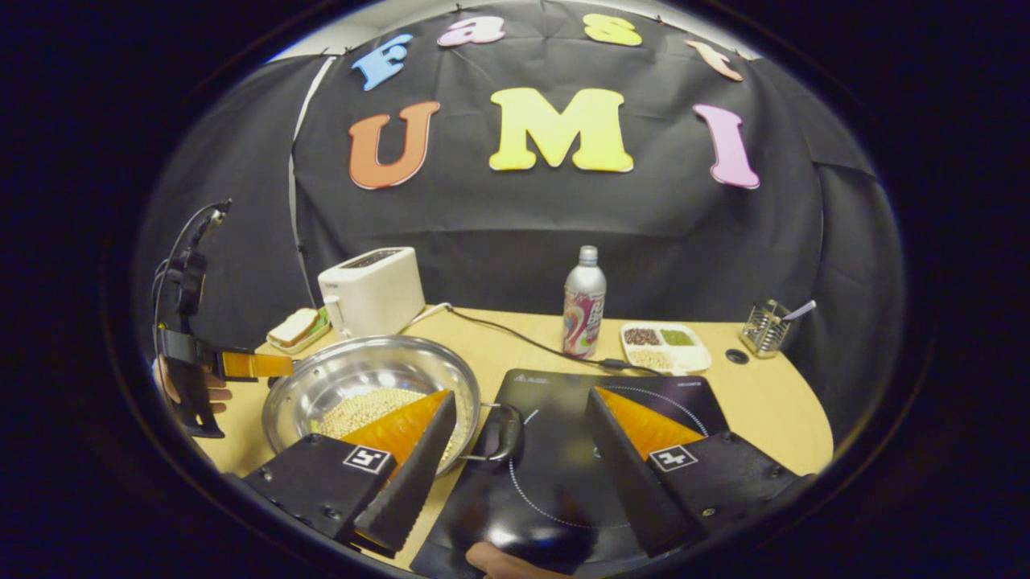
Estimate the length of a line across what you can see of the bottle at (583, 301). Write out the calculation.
True size ≈ 6.4 cm
Edges: (564, 300), (604, 303)
Size in the image = sqrt((604 - 564)^2 + (303 - 300)^2) = 40 px
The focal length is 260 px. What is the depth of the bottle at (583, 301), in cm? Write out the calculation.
Distance = focal length * true size / size in the image = 260 * 6.4 / 40 = 41.6 cm
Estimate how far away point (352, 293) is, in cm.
37.6
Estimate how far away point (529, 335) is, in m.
0.50
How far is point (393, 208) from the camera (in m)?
0.65
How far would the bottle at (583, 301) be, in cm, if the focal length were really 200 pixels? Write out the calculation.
Distance = focal length * true size / size in the image = 200 * 6.4 / 40 = 32.0 cm
